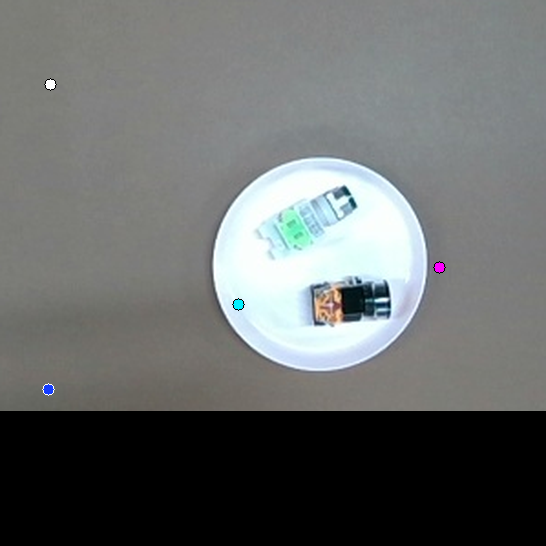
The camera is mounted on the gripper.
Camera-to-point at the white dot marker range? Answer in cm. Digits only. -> 61.5
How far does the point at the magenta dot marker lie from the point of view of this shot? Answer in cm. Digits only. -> 62.8
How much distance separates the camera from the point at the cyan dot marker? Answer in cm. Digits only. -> 61.6
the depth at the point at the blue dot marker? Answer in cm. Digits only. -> 61.9
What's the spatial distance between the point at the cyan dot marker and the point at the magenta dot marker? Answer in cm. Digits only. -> 18.1
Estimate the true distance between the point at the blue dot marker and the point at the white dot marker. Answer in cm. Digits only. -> 26.9
